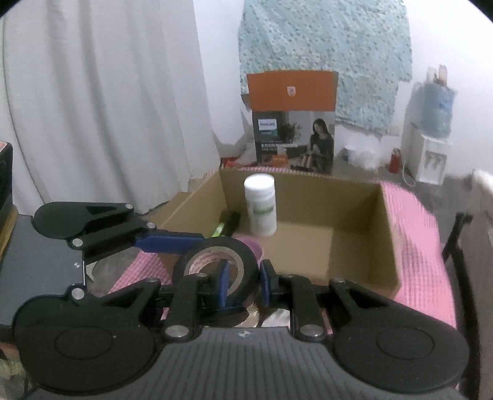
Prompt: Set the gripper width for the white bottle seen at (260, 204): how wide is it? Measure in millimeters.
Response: I'd put it at 50 mm.

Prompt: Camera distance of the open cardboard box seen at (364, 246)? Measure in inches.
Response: Somewhere near 14.2 in.

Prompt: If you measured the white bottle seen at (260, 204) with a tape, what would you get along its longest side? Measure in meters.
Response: Roughly 0.115 m.

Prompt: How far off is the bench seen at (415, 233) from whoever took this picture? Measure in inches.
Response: Looks like 13.8 in.

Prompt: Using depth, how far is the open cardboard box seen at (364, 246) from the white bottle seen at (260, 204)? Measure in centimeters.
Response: That's roughly 19.7 cm.

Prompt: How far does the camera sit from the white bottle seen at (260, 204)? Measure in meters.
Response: Its depth is about 0.376 m.

